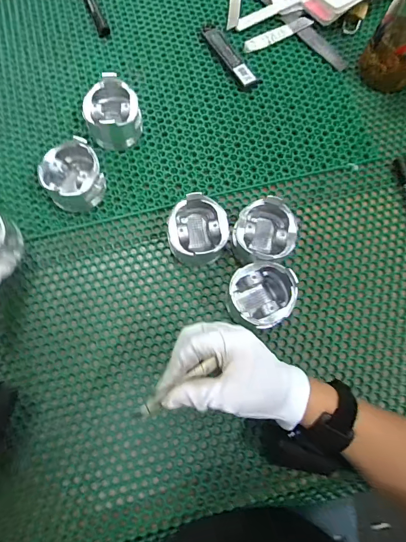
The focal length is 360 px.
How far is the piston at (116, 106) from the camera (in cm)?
48.0
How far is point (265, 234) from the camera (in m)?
0.410
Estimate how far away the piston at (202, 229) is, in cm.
43.6
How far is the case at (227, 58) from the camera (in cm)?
53.2
